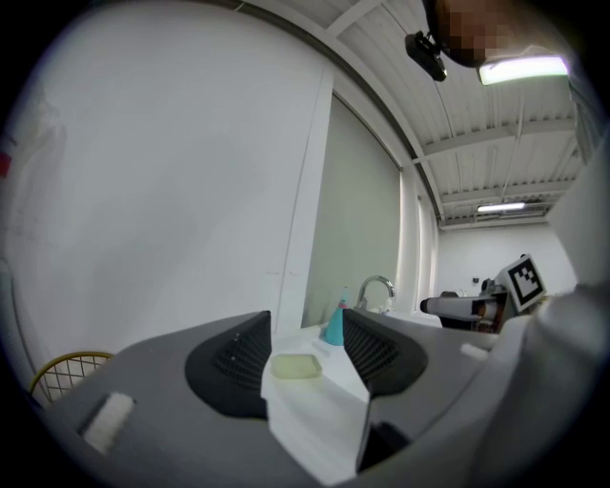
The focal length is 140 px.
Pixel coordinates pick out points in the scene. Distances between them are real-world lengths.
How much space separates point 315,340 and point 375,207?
1.085m

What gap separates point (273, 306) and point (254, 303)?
0.188 ft

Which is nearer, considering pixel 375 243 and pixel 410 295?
pixel 375 243

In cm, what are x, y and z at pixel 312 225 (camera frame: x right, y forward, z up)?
(2.0, 49.9, 6.1)

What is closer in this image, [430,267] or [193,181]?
[193,181]

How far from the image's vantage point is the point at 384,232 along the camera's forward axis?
1213 millimetres

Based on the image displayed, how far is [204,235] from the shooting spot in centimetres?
29.8

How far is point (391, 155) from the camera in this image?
60.63 inches

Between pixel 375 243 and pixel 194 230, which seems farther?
pixel 375 243

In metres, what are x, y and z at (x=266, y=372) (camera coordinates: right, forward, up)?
(-0.085, 0.239, -0.277)

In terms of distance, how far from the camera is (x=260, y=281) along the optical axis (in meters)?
0.380

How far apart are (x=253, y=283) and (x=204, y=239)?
0.167 m

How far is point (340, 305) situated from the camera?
1.544ft

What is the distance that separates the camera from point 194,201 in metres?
0.283

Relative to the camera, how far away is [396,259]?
1408mm

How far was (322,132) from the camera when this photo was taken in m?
0.560

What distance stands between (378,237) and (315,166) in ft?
2.887

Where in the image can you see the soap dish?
[296,367]
